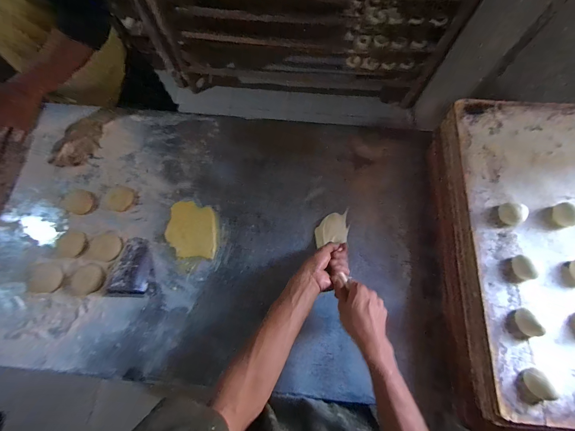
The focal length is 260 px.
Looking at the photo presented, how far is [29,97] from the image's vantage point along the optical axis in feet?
2.139

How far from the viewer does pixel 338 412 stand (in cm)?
49.1

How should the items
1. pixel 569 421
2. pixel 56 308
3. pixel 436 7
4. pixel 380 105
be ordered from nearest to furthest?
1. pixel 569 421
2. pixel 56 308
3. pixel 436 7
4. pixel 380 105

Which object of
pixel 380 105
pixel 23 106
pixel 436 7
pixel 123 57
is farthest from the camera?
pixel 380 105

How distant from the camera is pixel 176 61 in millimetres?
1695

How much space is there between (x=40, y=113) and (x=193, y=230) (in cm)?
55.5

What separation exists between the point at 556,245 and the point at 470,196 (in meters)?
0.170

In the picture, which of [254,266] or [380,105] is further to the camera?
[380,105]

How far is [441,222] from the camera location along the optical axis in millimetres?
592

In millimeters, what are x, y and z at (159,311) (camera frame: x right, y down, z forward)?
(-275, 205, 564)

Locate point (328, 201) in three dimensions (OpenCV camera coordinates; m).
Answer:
(0.097, -0.034, 0.625)

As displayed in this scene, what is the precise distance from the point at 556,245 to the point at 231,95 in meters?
1.989

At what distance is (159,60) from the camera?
163.9 centimetres

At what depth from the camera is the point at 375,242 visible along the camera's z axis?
603 mm

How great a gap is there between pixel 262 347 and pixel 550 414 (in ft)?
1.503

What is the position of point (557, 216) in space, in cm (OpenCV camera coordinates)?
(50.9, 0.2, 49.6)

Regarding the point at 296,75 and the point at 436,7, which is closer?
the point at 436,7

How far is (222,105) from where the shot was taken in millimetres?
2015

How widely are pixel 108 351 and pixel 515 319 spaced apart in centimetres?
77.4

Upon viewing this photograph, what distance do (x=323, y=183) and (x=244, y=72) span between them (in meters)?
1.665

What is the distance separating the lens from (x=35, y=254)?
619 mm

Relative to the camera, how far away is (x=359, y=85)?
171.7 cm

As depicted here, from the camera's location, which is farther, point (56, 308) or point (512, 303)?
point (56, 308)
